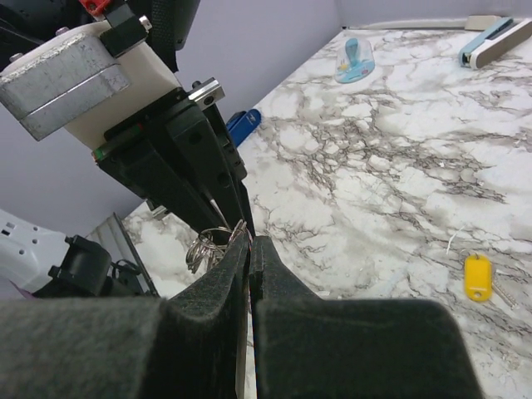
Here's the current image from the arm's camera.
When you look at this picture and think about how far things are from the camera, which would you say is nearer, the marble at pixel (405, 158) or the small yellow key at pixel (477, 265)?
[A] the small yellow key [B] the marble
A
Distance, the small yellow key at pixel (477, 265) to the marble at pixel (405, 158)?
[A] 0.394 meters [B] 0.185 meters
B
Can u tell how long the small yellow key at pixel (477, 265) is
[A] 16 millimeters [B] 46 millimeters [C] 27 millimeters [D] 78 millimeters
B
